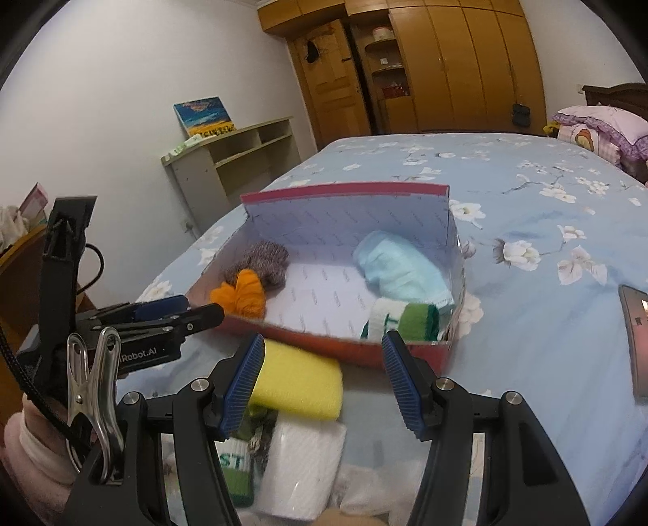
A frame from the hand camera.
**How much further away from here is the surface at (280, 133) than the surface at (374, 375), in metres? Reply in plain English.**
1.77 m behind.

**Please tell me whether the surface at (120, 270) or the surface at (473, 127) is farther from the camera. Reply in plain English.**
The farther one is the surface at (473, 127).

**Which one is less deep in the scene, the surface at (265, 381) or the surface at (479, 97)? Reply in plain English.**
That's the surface at (265, 381).

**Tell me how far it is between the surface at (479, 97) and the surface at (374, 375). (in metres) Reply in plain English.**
~2.96 m

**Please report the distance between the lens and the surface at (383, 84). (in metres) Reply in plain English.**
Approximately 2.39 m.

